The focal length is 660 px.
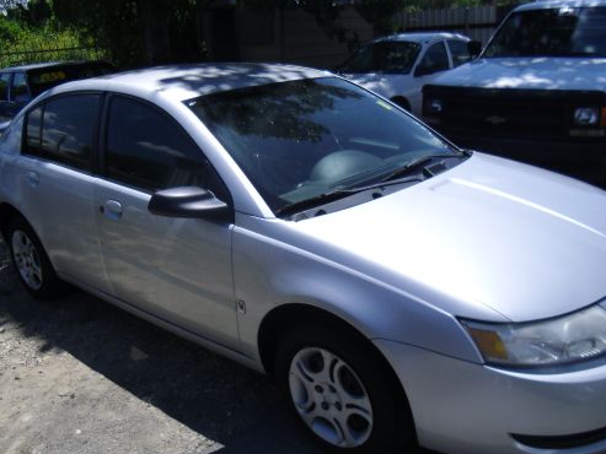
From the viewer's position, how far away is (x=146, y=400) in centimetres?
364

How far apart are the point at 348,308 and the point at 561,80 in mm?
4593

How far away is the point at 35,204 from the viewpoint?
14.7ft

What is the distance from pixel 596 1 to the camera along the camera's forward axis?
7.32m

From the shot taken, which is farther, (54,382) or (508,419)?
(54,382)

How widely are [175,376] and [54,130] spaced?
185cm

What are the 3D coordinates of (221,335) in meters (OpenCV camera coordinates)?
(-0.41, 0.55, 3.33)

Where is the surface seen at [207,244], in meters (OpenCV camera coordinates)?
(-0.46, 0.09, 3.19)

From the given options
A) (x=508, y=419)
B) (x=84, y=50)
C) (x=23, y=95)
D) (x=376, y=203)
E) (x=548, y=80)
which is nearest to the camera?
(x=508, y=419)

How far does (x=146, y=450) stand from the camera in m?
3.20

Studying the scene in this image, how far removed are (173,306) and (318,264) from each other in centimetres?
112

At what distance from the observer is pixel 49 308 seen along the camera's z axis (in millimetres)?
4896

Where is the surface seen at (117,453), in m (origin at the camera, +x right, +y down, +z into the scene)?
(-0.90, 1.10, 3.21)

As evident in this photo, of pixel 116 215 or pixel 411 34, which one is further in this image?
pixel 411 34

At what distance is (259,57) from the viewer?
15479 mm

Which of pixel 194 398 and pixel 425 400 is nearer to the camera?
pixel 425 400

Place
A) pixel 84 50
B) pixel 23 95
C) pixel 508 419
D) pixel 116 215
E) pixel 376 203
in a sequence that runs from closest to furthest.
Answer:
pixel 508 419 < pixel 376 203 < pixel 116 215 < pixel 23 95 < pixel 84 50

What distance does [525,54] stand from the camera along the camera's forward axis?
7307mm

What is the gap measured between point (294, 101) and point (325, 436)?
1852 mm

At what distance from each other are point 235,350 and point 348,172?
1.06 m

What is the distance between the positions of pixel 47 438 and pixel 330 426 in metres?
1.48

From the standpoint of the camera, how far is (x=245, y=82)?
381cm

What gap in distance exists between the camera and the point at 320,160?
340cm
